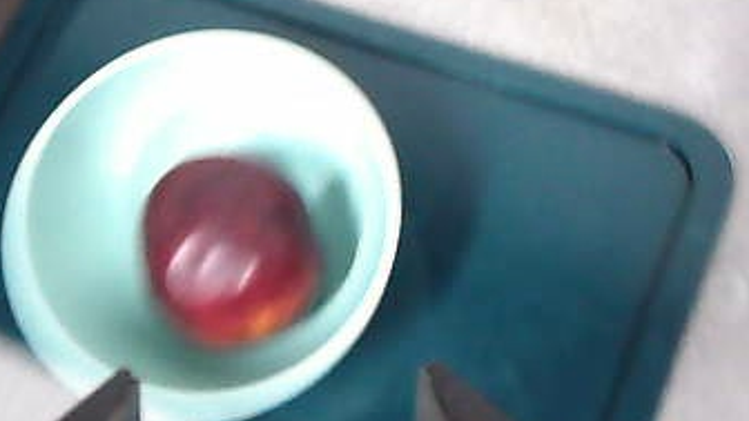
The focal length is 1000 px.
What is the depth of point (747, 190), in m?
0.333
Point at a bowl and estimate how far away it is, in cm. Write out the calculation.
Pixel: (215, 90)
Opposite edges: (26, 150), (380, 298)
Apparent size = sqrt((380 - 26)^2 + (298 - 150)^2) = 384 px
Real size ≈ 12.2 cm
Distance from the camera = focal length * real size / apparent size = 1000 * 12.2 / 384 = 31.8 cm
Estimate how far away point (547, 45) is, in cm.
36.1
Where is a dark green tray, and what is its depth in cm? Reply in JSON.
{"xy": [565, 206], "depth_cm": 33.9}
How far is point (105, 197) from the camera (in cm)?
34.5
